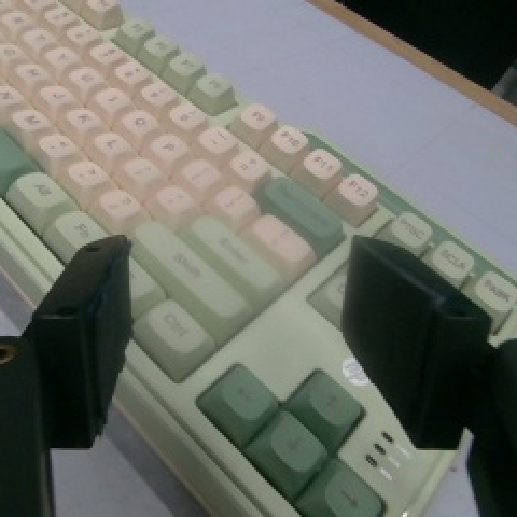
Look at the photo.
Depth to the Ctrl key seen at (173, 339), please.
~14.2 cm.

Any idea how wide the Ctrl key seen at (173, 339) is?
~2.2 cm.

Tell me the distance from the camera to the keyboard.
~19.6 cm.

